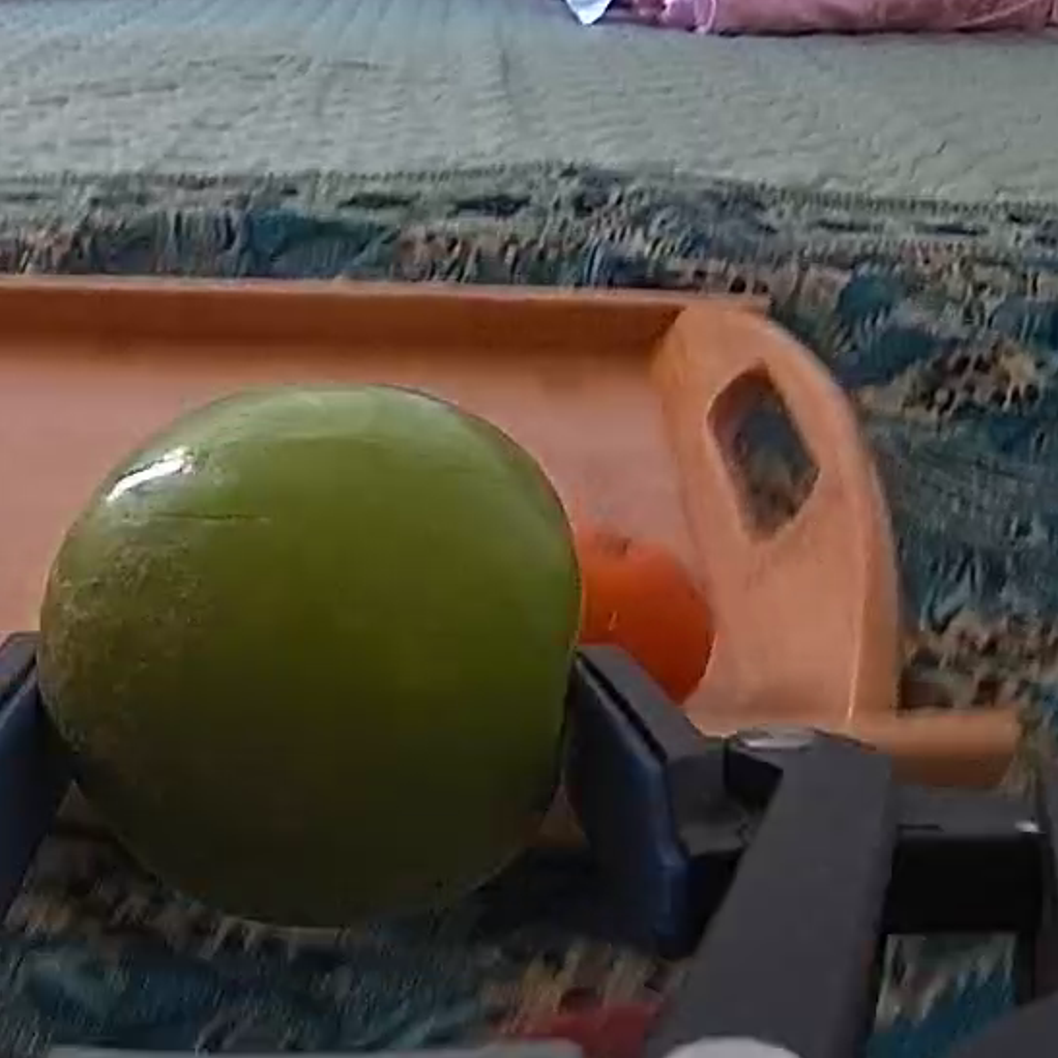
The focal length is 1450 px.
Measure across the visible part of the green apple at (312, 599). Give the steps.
Actual span ≈ 4.9 cm
Endpoints: (270, 924), (341, 382)
Apparent span = √((341 - 270)² + (924 - 382)²) = 547 px
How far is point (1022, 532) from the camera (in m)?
0.339
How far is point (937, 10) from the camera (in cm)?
132.0
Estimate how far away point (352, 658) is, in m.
0.112
